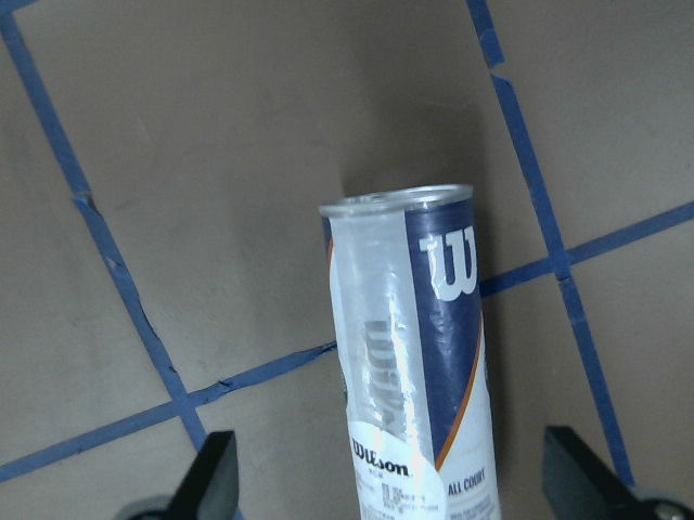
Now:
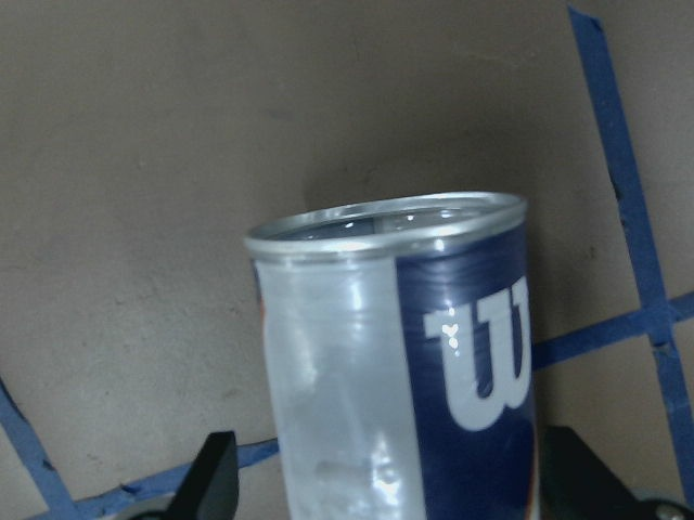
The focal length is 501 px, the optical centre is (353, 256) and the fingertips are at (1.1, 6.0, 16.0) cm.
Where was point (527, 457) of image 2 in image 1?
[476, 322]
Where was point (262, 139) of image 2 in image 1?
[309, 158]
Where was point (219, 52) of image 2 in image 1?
[282, 108]
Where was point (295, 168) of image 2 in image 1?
[330, 175]
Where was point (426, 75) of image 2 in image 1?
[407, 116]
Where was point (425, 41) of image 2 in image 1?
[405, 97]
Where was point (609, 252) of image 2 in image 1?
[526, 221]
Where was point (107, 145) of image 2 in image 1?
[215, 164]
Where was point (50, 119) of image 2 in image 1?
[180, 150]
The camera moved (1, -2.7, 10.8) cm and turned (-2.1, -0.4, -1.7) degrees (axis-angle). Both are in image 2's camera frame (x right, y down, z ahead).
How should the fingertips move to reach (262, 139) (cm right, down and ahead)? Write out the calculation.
Same point in image 1: (309, 158)
Lens distortion: small
Corrected for the turn = (309, 158) rotated by (2.1, 0.4, 1.7) degrees = (315, 138)
Shift in x = 315 - 262 = 53 px
Pixels from centre = 315 - 353 = -38 px
Depth = (focal length × move right - pixels from centre × move ahead) / shift = (501 × 1 - (-38) × 10.8) / 53 = (501 - (-410.4)) / 53 = 911.4 / 53 = 17.2 cm
Right of the camera = (x - centre x) × depth / focal length = (262 - 353) × 17.2 / 501 = -3.1 cm
Down from the camera = (y - centre y) × depth / focal length = (139 - 256) × 17.2 / 501 = -4.0 cm
Offset = (right, down, depth) - fingertips = (-3.1, -4.0, 17.2) - (1.1, 6.0, 16.0) = (-4.2, -10.0, 1.2) cm
Is that point where the fingertips would close? no
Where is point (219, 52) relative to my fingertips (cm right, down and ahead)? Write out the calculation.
Same point in image 1: (282, 108)
Lens distortion: small
Corrected for the turn = (282, 108) rotated by (2.1, 0.4, 1.7) degrees = (289, 86)
Shift in x = 289 - 219 = 70 px
Pixels from centre = 289 - 353 = -64 px
Depth = (focal length × move right - pixels from centre × move ahead) / shift = (501 × 1 - (-64) × 10.8) / 70 = (501 - (-691.2)) / 70 = 1192.2 / 70 = 17.0 cm
Right of the camera = (x - centre x) × depth / focal length = (219 - 353) × 17.0 / 501 = -4.5 cm
Down from the camera = (y - centre y) × depth / focal length = (52 - 256) × 17.0 / 501 = -6.9 cm
Offset = (right, down, depth) - fingertips = (-4.5, -6.9, 17.0) - (1.1, 6.0, 16.0) = (-5.6, -12.9, 1.0) cm
Is that point where the fingertips would close? no
